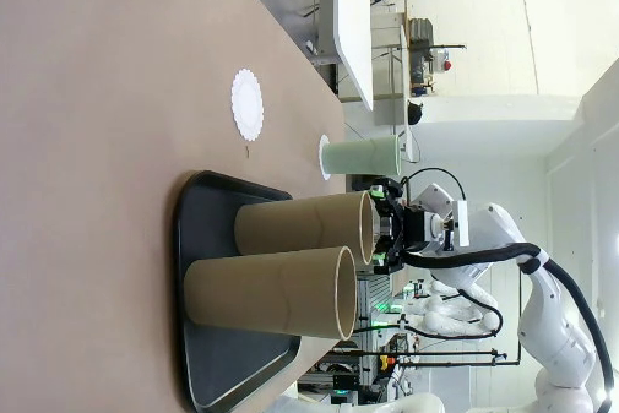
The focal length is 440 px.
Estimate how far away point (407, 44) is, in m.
3.71
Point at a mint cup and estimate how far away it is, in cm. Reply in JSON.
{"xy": [362, 155], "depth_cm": 89.1}
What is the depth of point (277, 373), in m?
0.63
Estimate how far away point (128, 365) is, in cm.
32.1
